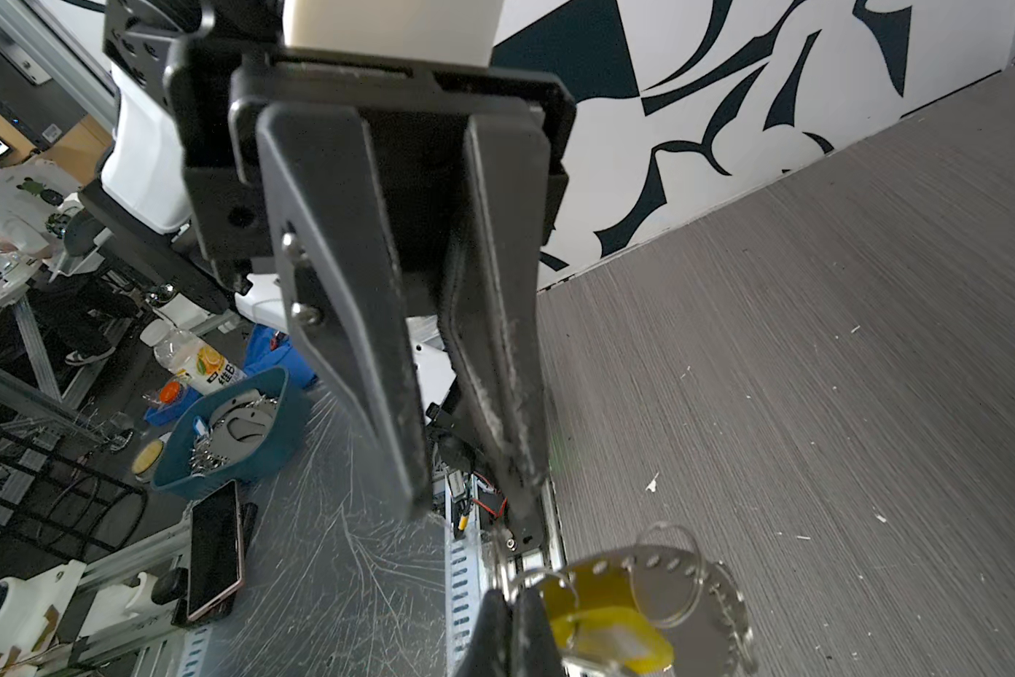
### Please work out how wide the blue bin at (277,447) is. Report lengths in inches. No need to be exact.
10

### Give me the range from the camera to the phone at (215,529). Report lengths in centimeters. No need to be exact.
67

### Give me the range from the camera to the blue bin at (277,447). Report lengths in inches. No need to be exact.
28

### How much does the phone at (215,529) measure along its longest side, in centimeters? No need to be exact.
16

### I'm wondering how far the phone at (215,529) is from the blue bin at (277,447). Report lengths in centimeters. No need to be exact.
12

